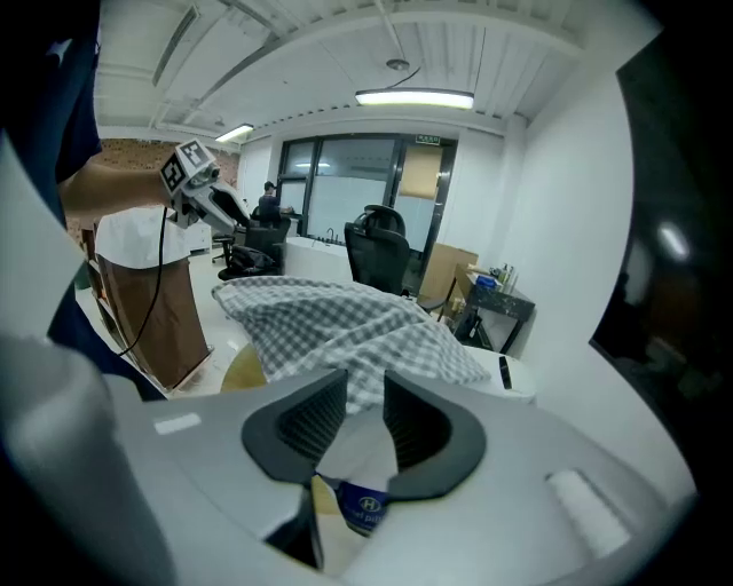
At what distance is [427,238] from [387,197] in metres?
0.939

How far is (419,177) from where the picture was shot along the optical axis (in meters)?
2.412

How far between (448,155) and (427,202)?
2.701 ft

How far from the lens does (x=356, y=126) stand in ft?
7.377

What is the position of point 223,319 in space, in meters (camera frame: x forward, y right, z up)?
(1.411, -1.437, -0.333)

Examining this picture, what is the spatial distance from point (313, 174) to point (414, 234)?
7.517 feet

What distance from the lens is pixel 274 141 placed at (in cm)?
269.8

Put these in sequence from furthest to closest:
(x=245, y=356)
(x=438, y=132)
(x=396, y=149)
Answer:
(x=396, y=149)
(x=438, y=132)
(x=245, y=356)

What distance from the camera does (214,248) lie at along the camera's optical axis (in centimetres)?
322.7

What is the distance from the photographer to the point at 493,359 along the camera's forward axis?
888 millimetres

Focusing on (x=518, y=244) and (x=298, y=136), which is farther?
(x=298, y=136)

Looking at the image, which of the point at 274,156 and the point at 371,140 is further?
the point at 274,156

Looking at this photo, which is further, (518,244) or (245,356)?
(518,244)

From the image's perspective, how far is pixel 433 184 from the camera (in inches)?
93.06

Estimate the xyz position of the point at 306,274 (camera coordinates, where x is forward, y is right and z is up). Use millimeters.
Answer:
(2698, -1001, 201)

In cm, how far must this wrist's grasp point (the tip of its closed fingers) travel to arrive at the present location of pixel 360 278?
105.1

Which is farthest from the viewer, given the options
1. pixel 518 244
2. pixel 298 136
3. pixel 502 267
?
pixel 298 136

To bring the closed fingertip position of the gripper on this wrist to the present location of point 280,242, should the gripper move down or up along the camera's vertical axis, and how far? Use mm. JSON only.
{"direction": "up", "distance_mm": 530}

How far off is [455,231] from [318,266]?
2.040 metres

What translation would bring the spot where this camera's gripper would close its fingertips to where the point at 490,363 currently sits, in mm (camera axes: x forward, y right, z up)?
(752, 739, -408)

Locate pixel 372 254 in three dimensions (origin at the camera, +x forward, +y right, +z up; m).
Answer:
(0.907, 0.023, 0.170)

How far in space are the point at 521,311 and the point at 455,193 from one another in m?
1.783

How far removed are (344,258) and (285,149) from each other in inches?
119.14

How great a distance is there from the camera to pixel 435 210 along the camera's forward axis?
246.1 cm

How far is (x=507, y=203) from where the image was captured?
1576mm

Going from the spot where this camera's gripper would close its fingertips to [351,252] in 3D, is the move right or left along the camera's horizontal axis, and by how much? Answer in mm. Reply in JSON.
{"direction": "left", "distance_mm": 105}

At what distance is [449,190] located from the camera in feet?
6.730
